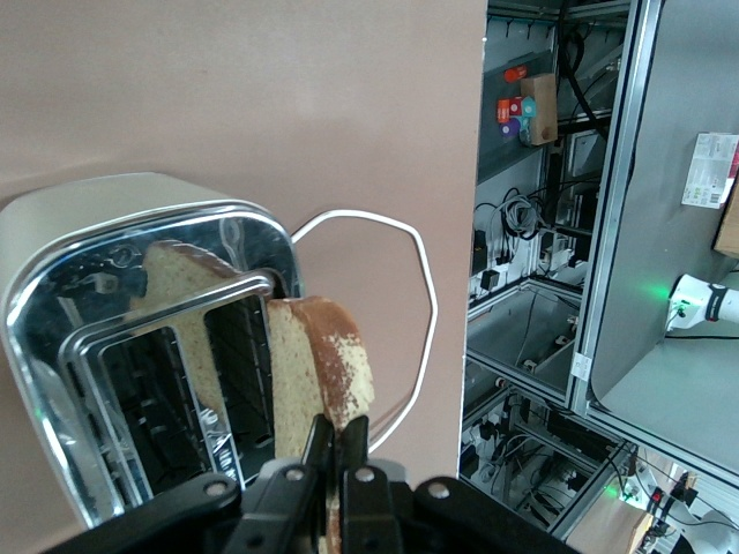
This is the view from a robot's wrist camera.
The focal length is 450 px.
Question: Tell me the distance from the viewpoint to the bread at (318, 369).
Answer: 15.4 cm

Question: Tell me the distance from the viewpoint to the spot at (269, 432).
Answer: 31.7 cm

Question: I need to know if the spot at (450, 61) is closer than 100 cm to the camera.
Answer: yes

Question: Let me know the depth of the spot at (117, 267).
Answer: 21.1 cm

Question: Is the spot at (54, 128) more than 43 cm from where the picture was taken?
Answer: no

